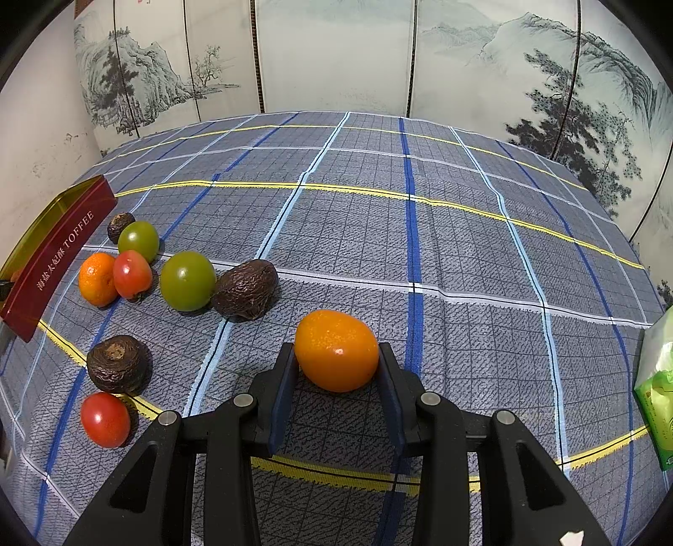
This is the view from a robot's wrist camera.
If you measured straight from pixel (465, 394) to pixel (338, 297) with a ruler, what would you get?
About 91 mm.
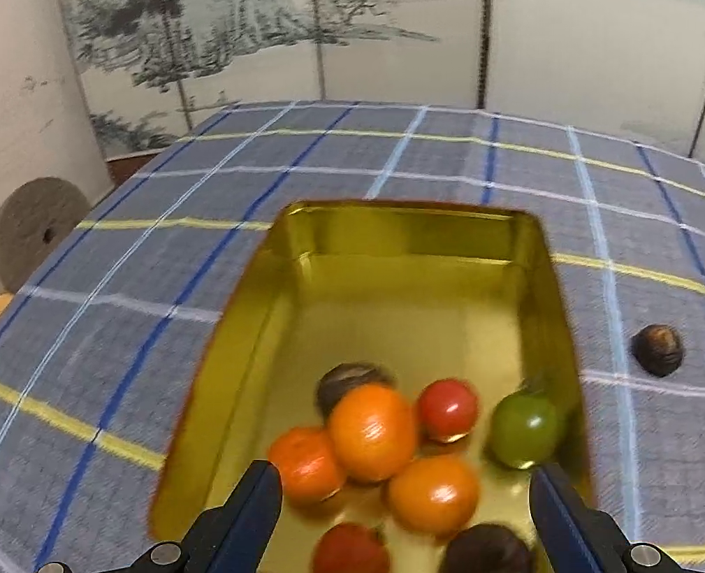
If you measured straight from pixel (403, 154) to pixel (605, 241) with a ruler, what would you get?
About 237 mm.
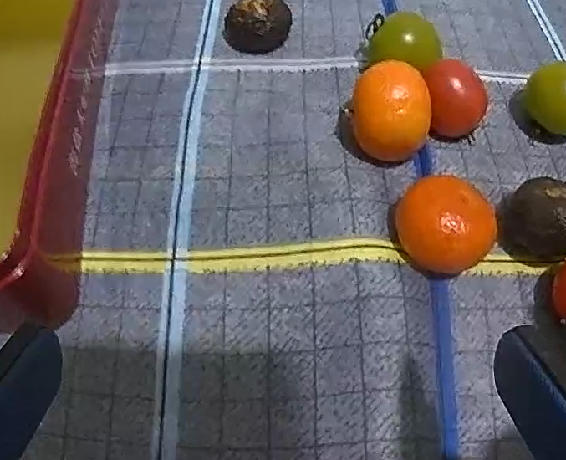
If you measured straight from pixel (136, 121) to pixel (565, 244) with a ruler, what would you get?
About 194 mm.
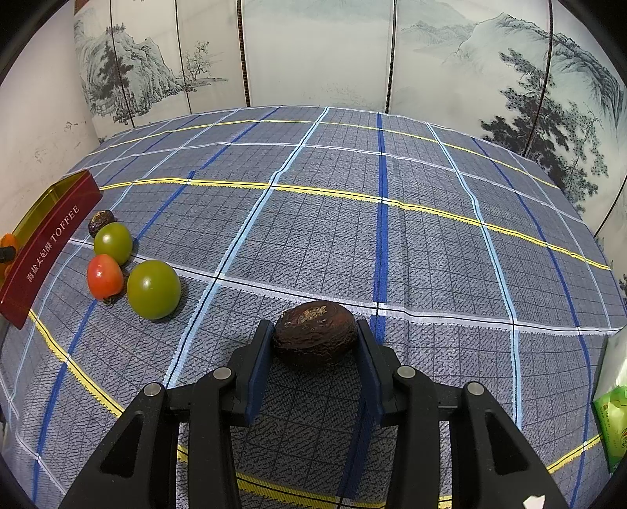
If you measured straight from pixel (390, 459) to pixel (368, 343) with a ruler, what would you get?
About 62 mm.
